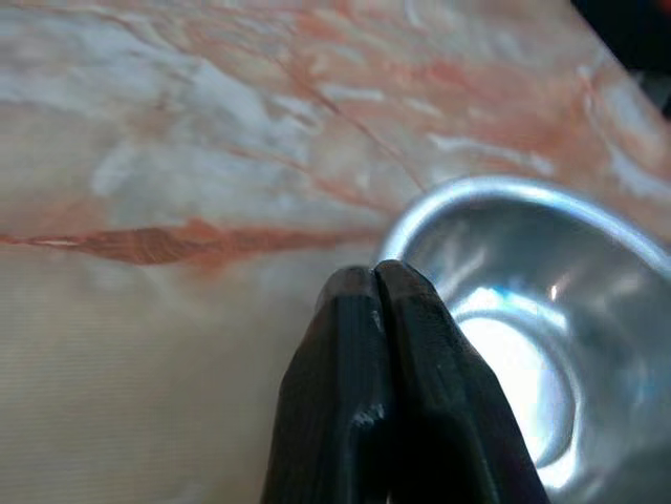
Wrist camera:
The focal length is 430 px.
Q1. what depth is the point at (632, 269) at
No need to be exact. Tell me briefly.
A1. 150 mm, roughly.

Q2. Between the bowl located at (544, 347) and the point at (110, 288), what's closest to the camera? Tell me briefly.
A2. Going with the point at (110, 288).

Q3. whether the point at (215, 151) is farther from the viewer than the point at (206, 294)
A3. yes

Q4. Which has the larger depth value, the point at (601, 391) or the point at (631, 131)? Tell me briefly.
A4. Looks like the point at (631, 131).

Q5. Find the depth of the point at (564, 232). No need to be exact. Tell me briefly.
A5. 155 mm.

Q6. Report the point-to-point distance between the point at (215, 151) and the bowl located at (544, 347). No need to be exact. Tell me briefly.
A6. roughly 158 mm

